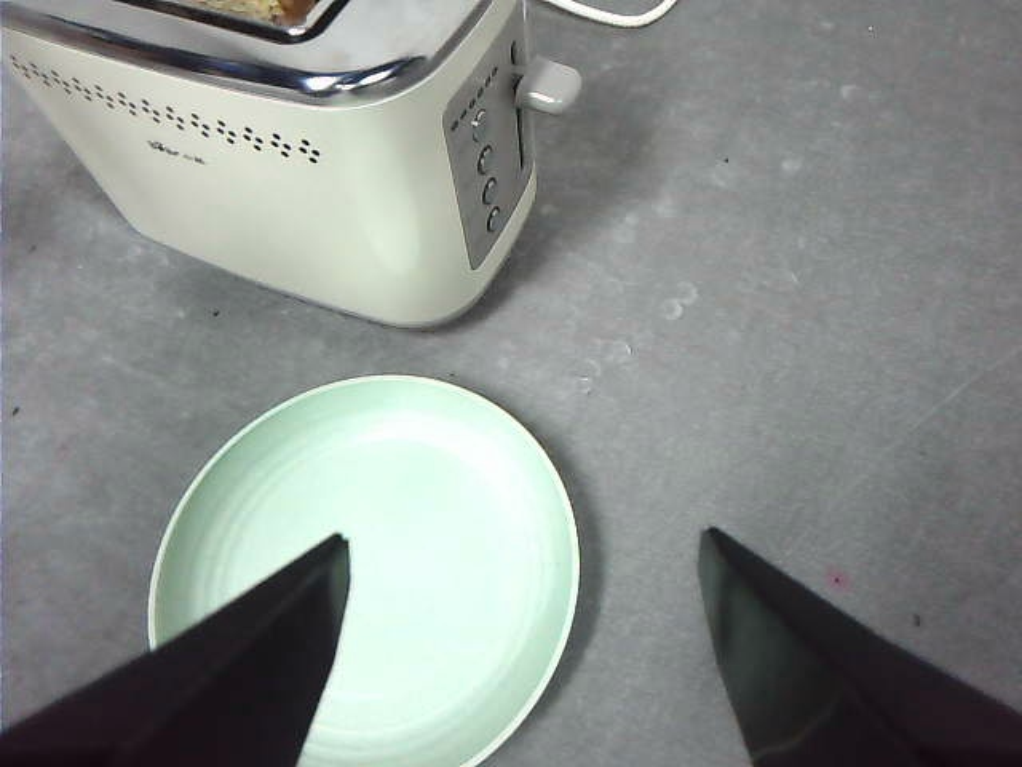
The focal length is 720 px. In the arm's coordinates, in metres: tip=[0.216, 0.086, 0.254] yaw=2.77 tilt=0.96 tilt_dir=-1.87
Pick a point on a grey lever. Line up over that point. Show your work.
Grey lever: pixel (551, 83)
Where the gripper would land: (577, 742)
Offset right in the picture: about 0.003 m
Offset up in the picture: about 0.268 m
Picture right, in the arm's axes = (cos(yaw), sin(yaw)) = (cos(2.77), sin(2.77)) = (-0.932, 0.363)
Picture up, in the arm's axes = (-sin(yaw), cos(yaw)) = (-0.363, -0.932)
Move = offset right * picture right + offset up * picture up = 0.003 * (-0.932, 0.363) + 0.268 * (-0.363, -0.932) = (-0.100, -0.249) m
Target = tip + move = (0.216, 0.086) + (-0.100, -0.249) = (0.116, -0.163) m
Distance to move = sqrt((-0.100)^2 + (-0.249)^2) = 0.268 m
Lined up before the move (within 0.02 m)? 0.268 >= 0.02, so no
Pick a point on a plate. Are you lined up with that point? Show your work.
Plate: pixel (368, 544)
Where the gripper would land: (577, 742)
Offset right in the picture: about -0.102 m
Offset up in the picture: about 0.089 m
Picture right, in the arm's axes = (cos(yaw), sin(yaw)) = (cos(2.77), sin(2.77)) = (-0.932, 0.363)
Picture up, in the arm's axes = (-sin(yaw), cos(yaw)) = (-0.363, -0.932)
Move = offset right * picture right + offset up * picture up = -0.102 * (-0.932, 0.363) + 0.089 * (-0.363, -0.932) = (0.063, -0.120) m
Target = tip + move = (0.216, 0.086) + (0.063, -0.120) = (0.279, -0.034) m
Distance to move = sqrt(0.063^2 + (-0.120)^2) = 0.136 m
Lined up (within 0.02 m)? 0.136 >= 0.02, so no
